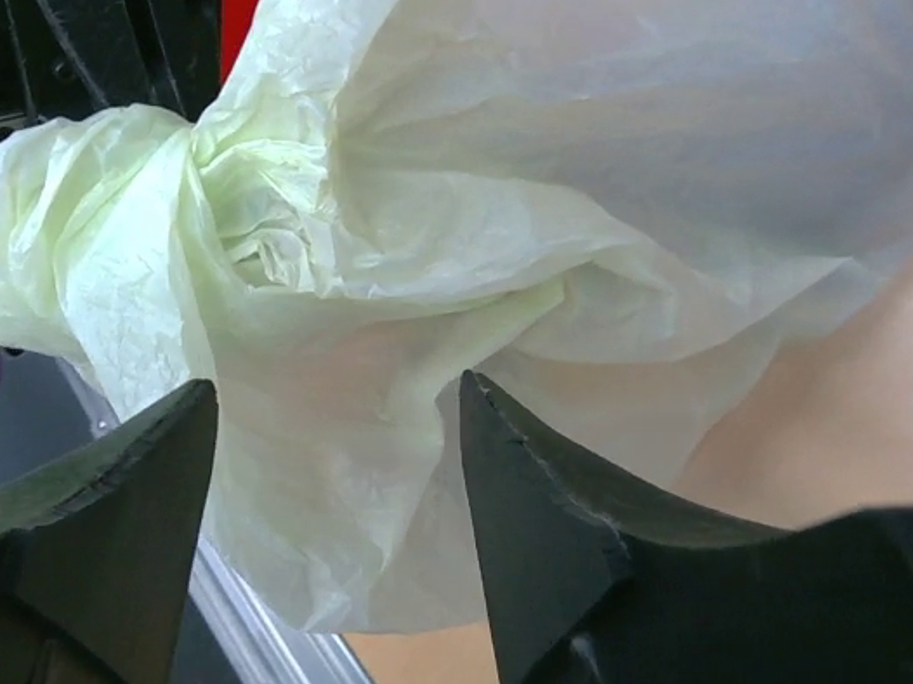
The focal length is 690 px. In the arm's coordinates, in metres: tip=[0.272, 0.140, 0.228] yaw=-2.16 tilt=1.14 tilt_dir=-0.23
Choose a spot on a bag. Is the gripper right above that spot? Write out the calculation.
Bag: at (448, 96)
Spot straight below the gripper: (337, 390)
Error right in the picture ≈ 0.028 m
Error up in the picture ≈ 0.060 m
Picture right, in the arm's axes = (cos(yaw), sin(yaw)) = (cos(-2.16), sin(-2.16)) = (-0.556, -0.831)
Picture up, in the arm's axes = (-sin(yaw), cos(yaw)) = (0.831, -0.556)
Move = error right × picture right + error up × picture up = 0.028 × (-0.556, -0.831) + 0.060 × (0.831, -0.556) = (0.034, -0.057) m
New position = tip + move = (0.272, 0.140) + (0.034, -0.057) = (0.306, 0.083) m
Length of the move = √(0.034² + (-0.057)²) = 0.066 m
Lined up (within 0.02 m)? 0.066 ≥ 0.02, so no
